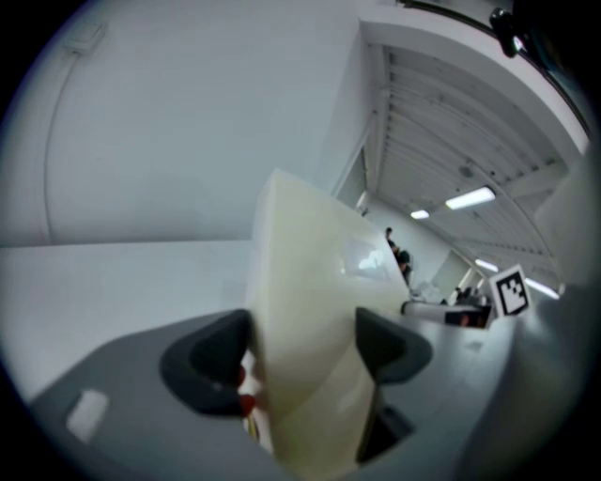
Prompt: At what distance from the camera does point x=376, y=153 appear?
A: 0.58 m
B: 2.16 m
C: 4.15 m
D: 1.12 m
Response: B

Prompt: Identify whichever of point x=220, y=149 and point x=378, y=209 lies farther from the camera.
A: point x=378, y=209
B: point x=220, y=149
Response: A

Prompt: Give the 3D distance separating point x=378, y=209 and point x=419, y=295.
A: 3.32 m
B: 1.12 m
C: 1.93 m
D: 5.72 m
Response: A

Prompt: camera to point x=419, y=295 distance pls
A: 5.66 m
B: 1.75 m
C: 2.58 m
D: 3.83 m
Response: D

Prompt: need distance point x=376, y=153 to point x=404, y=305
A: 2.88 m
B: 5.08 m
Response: A

